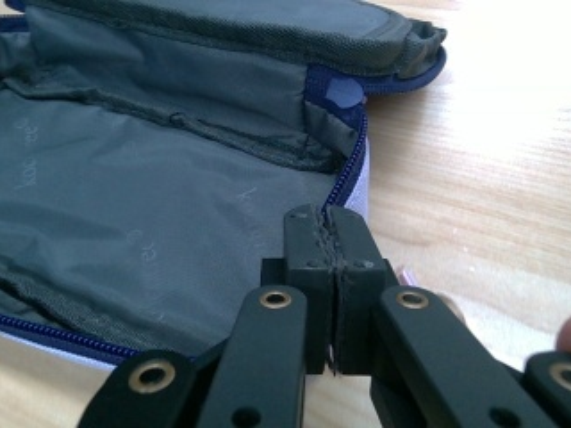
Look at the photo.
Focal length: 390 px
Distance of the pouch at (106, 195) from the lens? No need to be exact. 6 in
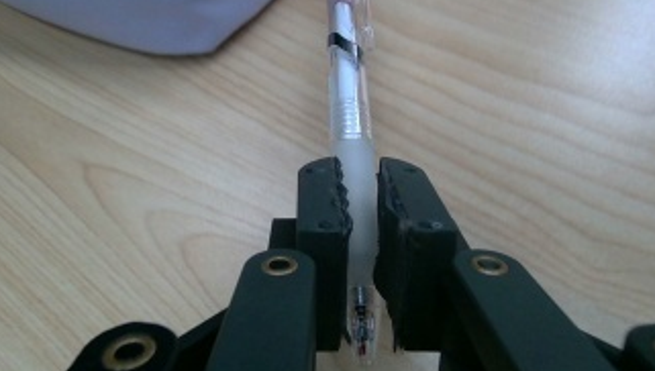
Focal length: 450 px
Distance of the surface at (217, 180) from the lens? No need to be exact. 5 in
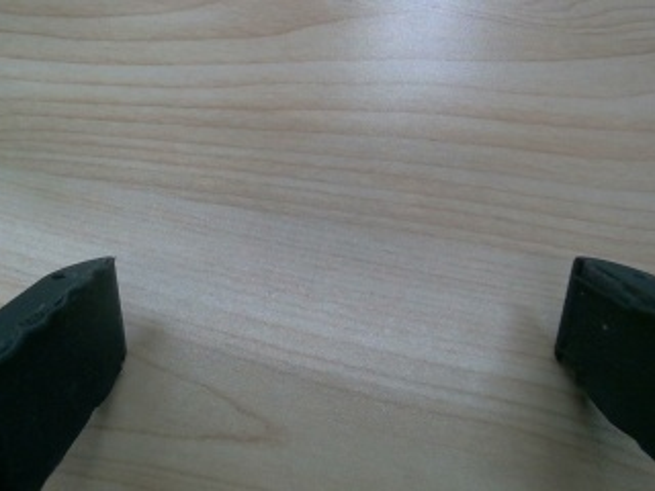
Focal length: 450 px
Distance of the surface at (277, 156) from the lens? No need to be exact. 5 in
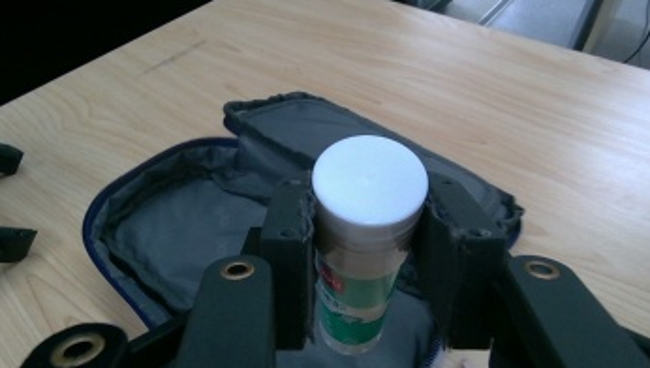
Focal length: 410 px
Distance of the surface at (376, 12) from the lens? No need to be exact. 19 in
